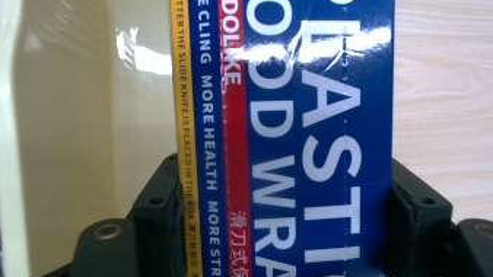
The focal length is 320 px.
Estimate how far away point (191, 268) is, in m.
0.08
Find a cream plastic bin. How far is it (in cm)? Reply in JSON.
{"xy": [80, 79], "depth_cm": 21.2}
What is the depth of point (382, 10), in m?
0.07
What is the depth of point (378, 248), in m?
0.08
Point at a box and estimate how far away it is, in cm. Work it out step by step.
Position in the image: (282, 41)
Edge pixels: (180, 152), (390, 152)
Size in the image = 390 - 180 = 210 px
Actual size ~ 5.2 cm
Distance = focal length * actual size / size in the image = 320 * 5.2 / 210 = 7.9 cm
